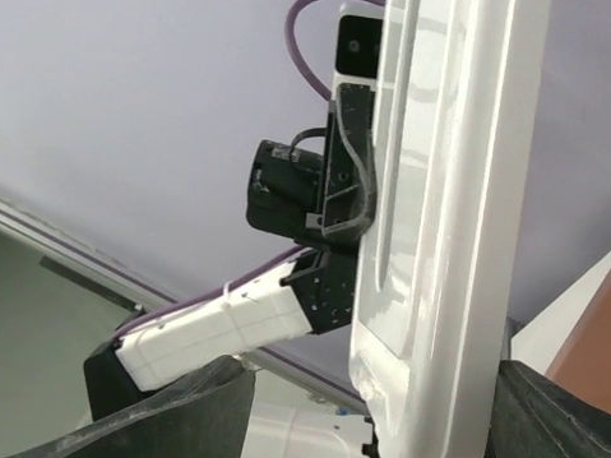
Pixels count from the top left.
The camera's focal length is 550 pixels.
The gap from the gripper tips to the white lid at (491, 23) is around 4 in.
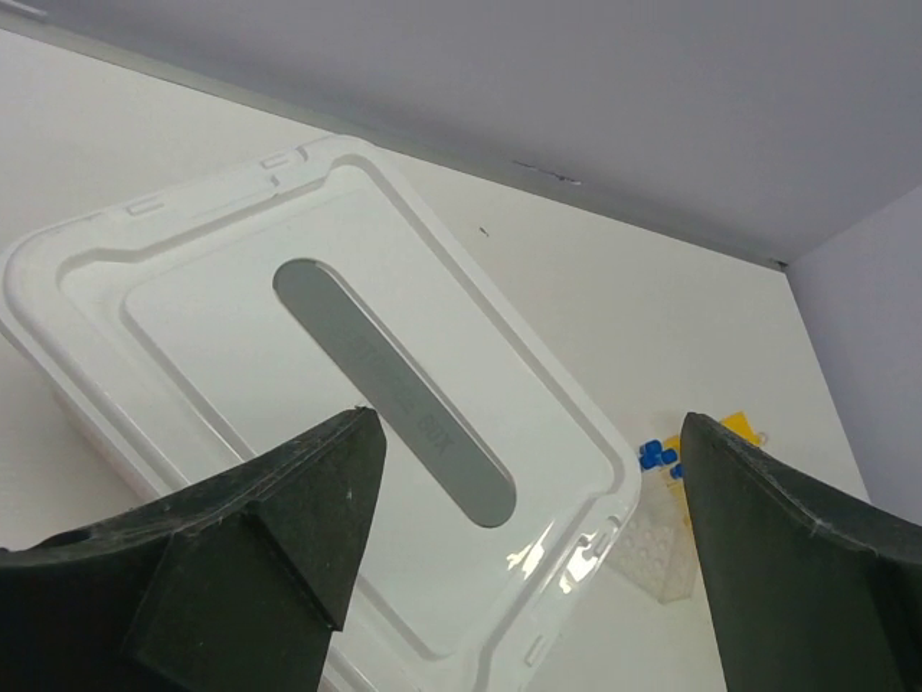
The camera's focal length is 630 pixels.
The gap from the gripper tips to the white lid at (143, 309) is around 8 in.
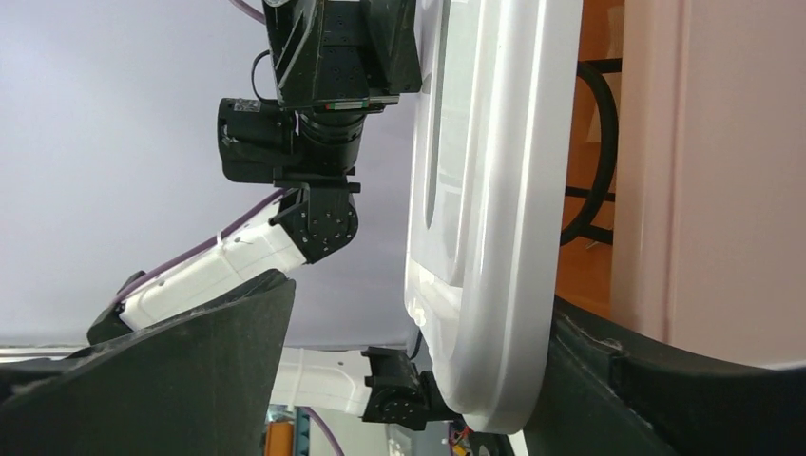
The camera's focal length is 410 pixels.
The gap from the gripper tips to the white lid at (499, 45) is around 3 in.
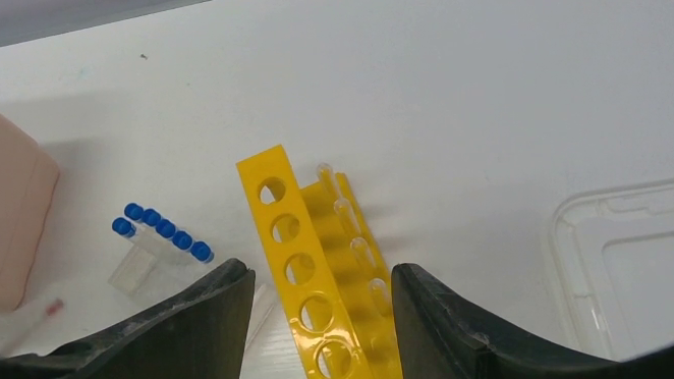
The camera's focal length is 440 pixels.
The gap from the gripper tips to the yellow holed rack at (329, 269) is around 6 in.
